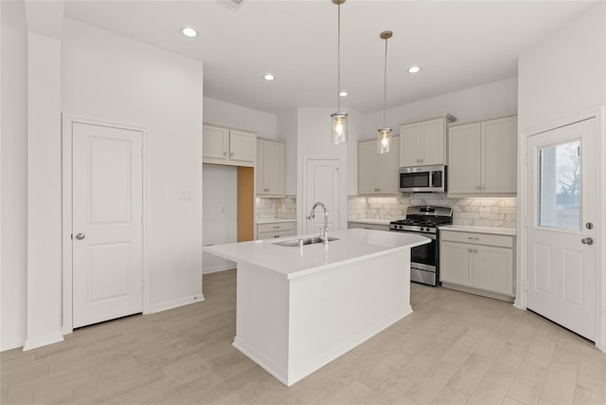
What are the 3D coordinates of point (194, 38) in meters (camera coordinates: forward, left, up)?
(3.13, 1.15, 1.74)

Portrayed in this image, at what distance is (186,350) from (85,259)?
1410mm

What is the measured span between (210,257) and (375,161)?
3383mm

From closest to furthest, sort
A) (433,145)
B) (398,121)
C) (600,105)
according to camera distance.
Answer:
(600,105), (433,145), (398,121)

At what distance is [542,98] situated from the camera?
317cm

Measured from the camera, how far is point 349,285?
8.34ft

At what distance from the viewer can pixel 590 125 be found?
262 cm

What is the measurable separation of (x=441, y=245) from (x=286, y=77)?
128 inches

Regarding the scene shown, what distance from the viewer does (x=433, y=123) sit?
452cm

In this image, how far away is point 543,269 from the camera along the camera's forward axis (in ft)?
10.4

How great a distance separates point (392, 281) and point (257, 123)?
3.94m

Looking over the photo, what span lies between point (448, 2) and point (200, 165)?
307 centimetres

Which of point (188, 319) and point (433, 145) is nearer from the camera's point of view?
point (188, 319)

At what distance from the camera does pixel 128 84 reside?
3143mm

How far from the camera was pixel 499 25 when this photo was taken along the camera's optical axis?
2844 mm

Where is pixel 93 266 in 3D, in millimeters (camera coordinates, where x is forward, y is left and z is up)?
(2955, 2106, -646)

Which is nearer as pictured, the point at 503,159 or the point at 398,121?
the point at 503,159

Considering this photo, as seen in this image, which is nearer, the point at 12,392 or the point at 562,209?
the point at 12,392

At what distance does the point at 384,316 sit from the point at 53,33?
4.00 metres

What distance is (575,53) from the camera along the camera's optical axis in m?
2.77

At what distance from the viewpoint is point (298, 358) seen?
2131 millimetres

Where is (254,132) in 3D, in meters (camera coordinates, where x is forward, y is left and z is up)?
(4.99, 0.83, 1.19)

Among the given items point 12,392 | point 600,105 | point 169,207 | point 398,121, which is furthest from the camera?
point 398,121
